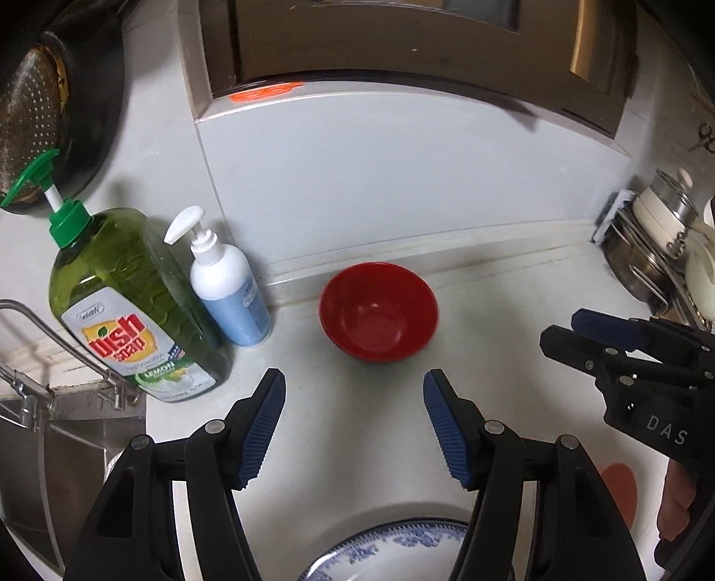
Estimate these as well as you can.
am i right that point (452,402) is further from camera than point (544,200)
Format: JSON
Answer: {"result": false}
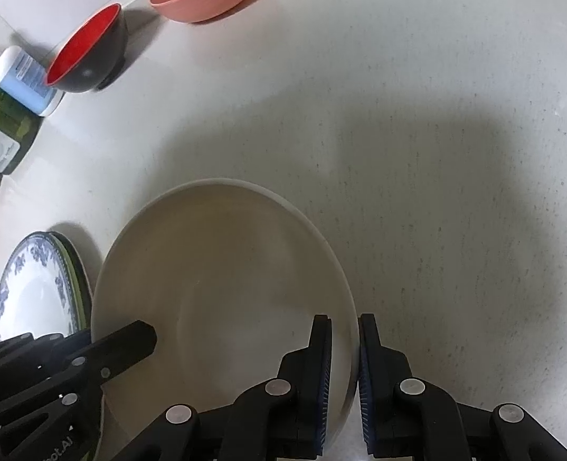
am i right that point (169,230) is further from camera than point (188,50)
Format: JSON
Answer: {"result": false}
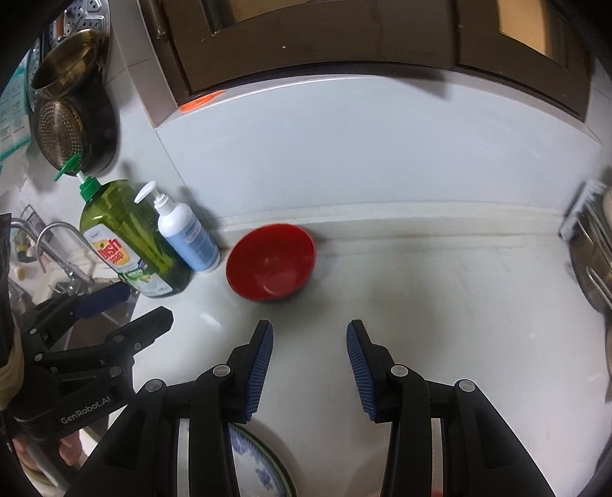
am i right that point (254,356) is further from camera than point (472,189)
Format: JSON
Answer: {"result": false}
